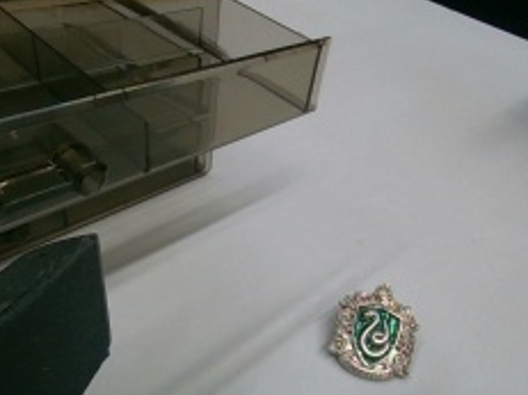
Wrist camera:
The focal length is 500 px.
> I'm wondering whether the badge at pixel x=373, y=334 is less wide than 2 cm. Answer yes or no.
no
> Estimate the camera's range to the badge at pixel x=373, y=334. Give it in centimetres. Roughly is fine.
20 cm
